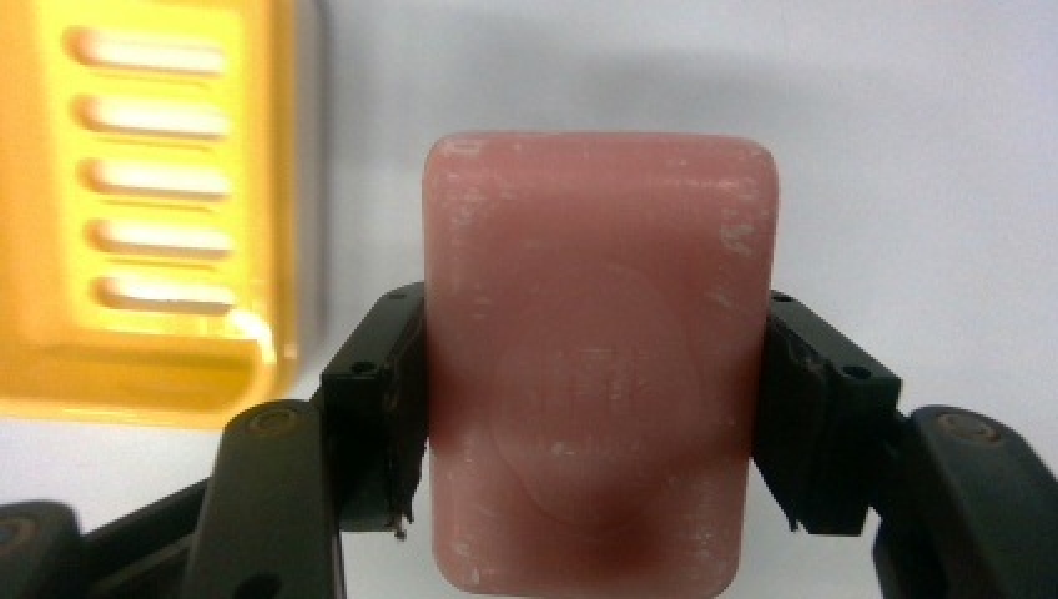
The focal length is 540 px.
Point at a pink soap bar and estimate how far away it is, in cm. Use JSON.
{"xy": [597, 375], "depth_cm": 7.1}
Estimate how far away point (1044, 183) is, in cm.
17.5
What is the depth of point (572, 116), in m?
0.166
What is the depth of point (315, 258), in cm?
16.5
